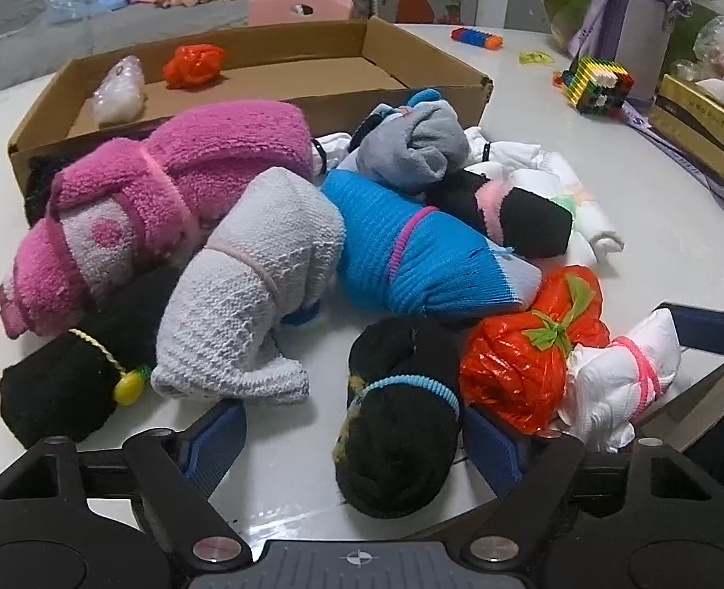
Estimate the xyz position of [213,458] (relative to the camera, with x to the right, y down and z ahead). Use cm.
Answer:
(-3.9, 4.3, 11.3)

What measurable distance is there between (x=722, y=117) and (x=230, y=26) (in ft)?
3.624

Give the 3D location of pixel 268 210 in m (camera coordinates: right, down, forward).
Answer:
(-0.033, -0.030, 0.163)

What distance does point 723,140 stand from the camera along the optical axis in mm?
309

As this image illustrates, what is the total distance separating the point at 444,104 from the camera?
18.9 centimetres

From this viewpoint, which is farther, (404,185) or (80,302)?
(404,185)

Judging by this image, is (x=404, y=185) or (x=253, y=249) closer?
(x=253, y=249)

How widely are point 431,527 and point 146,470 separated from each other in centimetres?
9.2

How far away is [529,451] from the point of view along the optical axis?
105 mm

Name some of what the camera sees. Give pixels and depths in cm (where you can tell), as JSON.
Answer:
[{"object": "cardboard box", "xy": [441, 83]}, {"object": "orange wad", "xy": [193, 63], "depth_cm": 36.2}, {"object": "clear wad", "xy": [118, 88]}, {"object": "bead cube", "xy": [596, 83], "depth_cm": 37.2}, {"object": "blue band", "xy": [410, 380]}]

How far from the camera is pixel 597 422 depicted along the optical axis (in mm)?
144

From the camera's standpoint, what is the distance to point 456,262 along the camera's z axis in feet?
0.538

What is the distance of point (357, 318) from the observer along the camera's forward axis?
196 millimetres

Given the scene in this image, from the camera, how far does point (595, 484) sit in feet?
0.271

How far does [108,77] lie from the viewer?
335 mm

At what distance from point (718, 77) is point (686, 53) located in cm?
8.1

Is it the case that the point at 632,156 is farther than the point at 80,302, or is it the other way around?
the point at 632,156

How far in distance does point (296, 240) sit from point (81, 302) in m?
0.088
